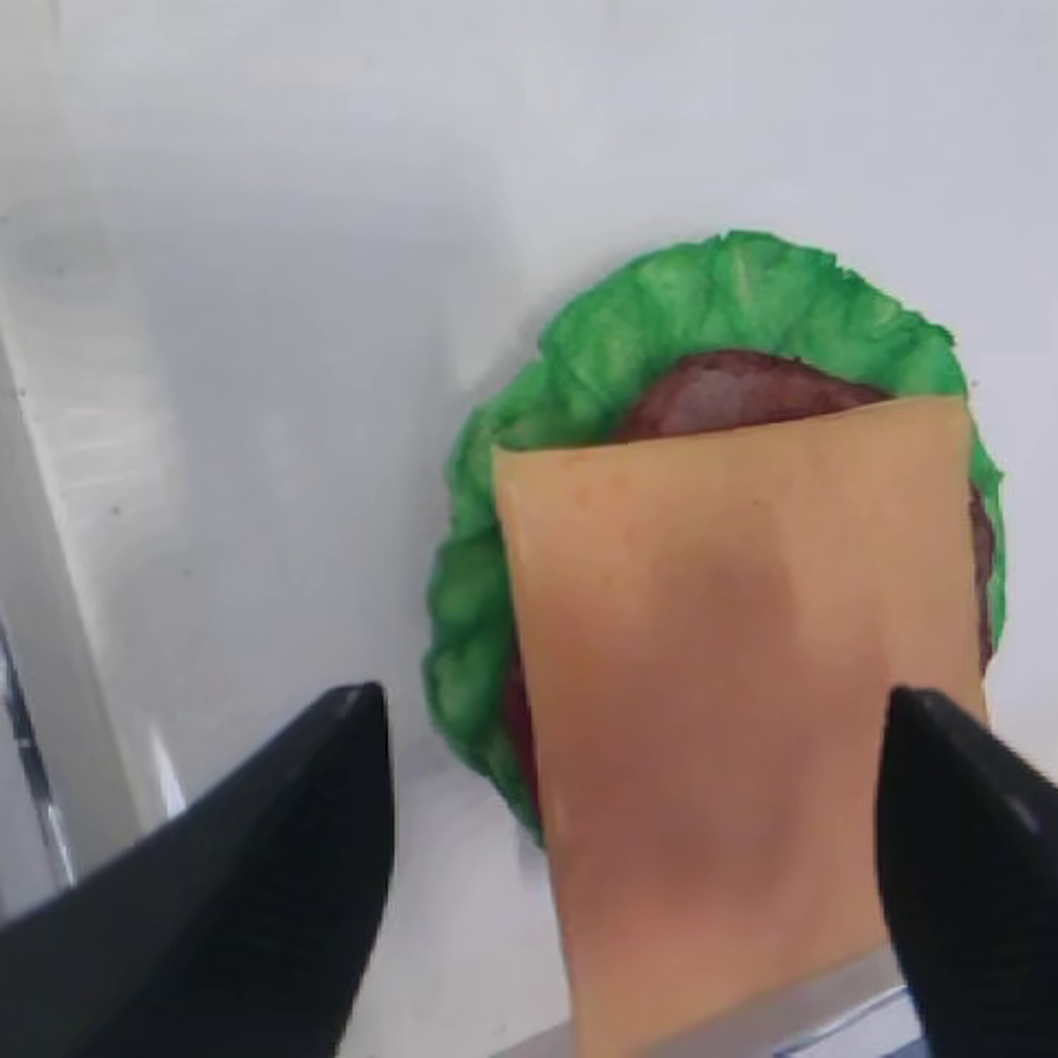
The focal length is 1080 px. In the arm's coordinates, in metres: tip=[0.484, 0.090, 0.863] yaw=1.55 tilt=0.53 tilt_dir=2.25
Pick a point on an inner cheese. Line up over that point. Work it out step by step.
Inner cheese: pixel (728, 594)
Where the gripper would land: (548, 679)
Error right in the image ≈ 0.028 m
Error up in the image ≈ 0.010 m
Image right, in the arm's axes = (cos(yaw), sin(yaw)) = (cos(1.55), sin(1.55)) = (0.021, 1.000)
Image up, in the arm's axes = (-sin(yaw), cos(yaw)) = (-1.000, 0.021)
Move = error right × image right + error up × image up = 0.028 × (0.021, 1.000) + 0.010 × (-1.000, 0.021) = (-0.009, 0.028) m
Goal = tip + move = (0.484, 0.090) + (-0.009, 0.028) = (0.475, 0.118) m
Length of the move = √((-0.009)² + 0.028²) = 0.029 m
Lined up before moving (within 0.02 m)? 0.029 ≥ 0.02, so no
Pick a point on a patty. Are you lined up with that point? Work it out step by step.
Patty: pixel (719, 391)
Where the gripper would land: (548, 679)
Error right in the image ≈ 0.031 m
Error up in the image ≈ 0.040 m
Image right, in the arm's axes = (cos(yaw), sin(yaw)) = (cos(1.55), sin(1.55)) = (0.021, 1.000)
Image up, in the arm's axes = (-sin(yaw), cos(yaw)) = (-1.000, 0.021)
Move = error right × image right + error up × image up = 0.031 × (0.021, 1.000) + 0.040 × (-1.000, 0.021) = (-0.039, 0.032) m
Goal = tip + move = (0.484, 0.090) + (-0.039, 0.032) = (0.445, 0.122) m
Length of the move = √((-0.039)² + 0.032²) = 0.050 m
Lined up (within 0.02 m)? 0.050 ≥ 0.02, so no
